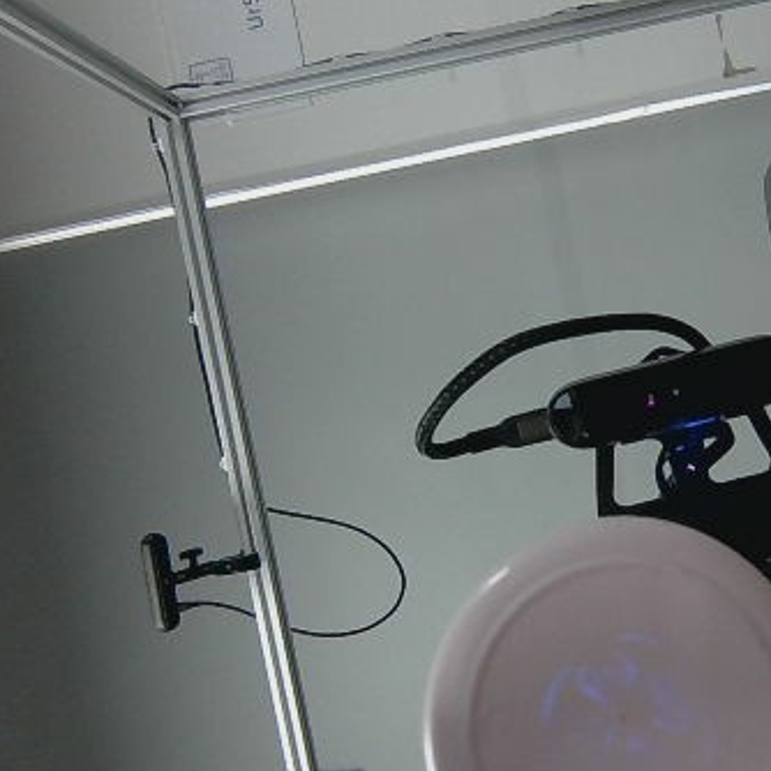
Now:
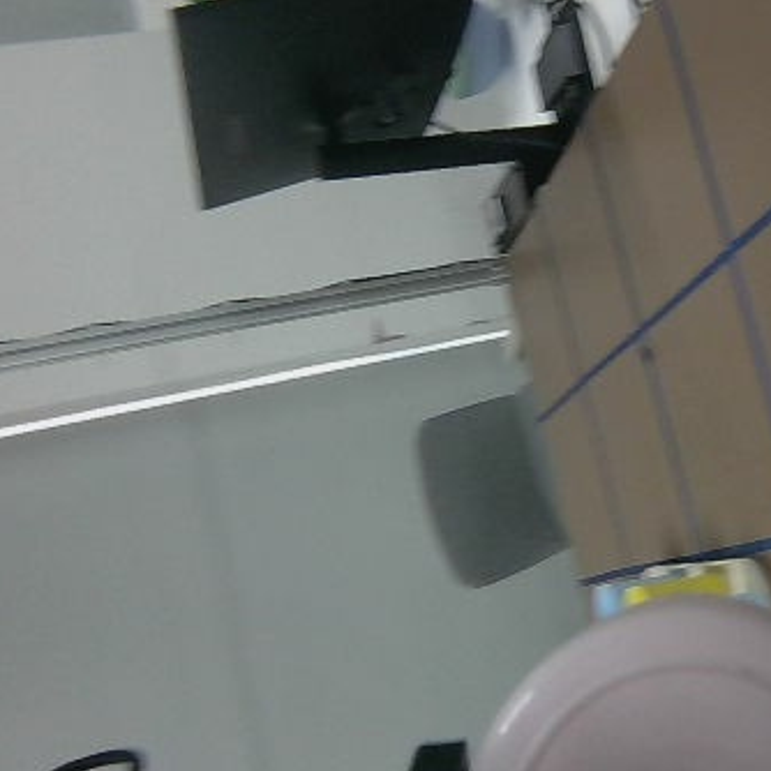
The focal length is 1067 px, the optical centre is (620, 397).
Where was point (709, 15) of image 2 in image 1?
out of view
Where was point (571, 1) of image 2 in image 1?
out of view
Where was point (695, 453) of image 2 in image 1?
out of view
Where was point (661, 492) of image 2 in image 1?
out of view
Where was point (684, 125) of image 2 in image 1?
out of view
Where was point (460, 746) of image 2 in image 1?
on the gripper
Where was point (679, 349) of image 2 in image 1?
out of view
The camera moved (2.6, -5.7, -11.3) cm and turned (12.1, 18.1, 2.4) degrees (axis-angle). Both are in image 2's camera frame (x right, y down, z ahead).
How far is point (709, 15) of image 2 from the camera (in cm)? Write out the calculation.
Same point in image 1: out of view, so can't triangulate
Depth by eye: about 78.1 cm
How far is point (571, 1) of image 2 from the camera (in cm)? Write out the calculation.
Same point in image 1: out of view, so can't triangulate
Depth by eye: about 110.3 cm
